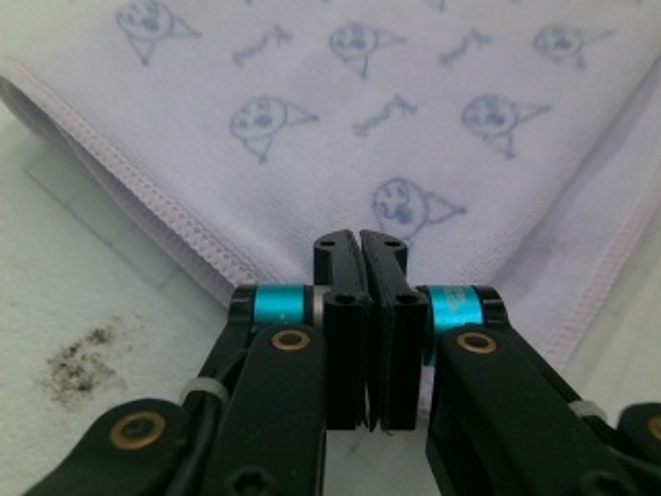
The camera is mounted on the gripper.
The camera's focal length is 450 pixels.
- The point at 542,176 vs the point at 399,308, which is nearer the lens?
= point at 399,308
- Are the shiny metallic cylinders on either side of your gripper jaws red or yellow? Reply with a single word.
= Blue.
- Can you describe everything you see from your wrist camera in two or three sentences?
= A pale lavender cloth with a stitched edge and a repeating blue print of cartoon animal faces and small lettering lies on a whitish surface. My black gripper jaws, with bright blue metallic parts beside them, are at the cloth's near corner. To the left, the surface has a dark, speckled smudge and some faint lines.
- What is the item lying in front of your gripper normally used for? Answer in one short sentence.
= It looks like a cloth or small towel, normally used for wiping or drying things.
